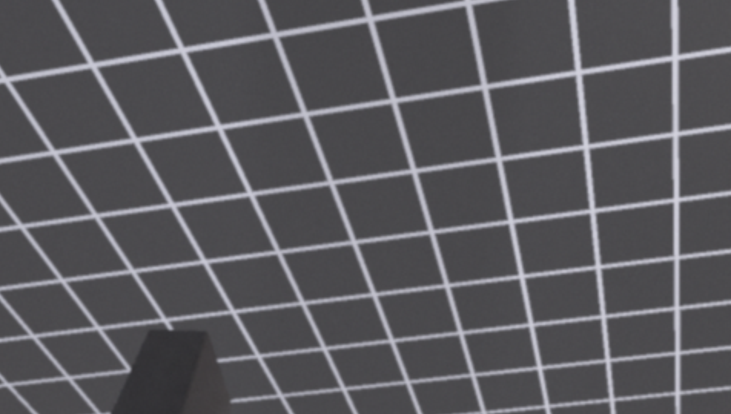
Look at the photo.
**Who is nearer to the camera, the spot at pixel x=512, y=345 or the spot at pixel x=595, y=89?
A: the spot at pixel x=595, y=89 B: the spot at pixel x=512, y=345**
A: the spot at pixel x=595, y=89

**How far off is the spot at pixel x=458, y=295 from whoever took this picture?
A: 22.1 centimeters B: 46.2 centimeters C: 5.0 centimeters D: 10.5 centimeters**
B: 46.2 centimeters

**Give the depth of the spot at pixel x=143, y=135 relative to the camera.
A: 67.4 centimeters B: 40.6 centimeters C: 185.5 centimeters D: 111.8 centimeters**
B: 40.6 centimeters

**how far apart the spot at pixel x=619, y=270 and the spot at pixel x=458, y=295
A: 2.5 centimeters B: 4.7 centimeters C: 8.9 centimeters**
C: 8.9 centimeters

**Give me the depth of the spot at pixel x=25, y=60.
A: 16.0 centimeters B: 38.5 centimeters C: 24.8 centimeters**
B: 38.5 centimeters

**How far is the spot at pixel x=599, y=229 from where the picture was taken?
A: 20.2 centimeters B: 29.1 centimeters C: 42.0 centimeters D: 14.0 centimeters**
C: 42.0 centimeters

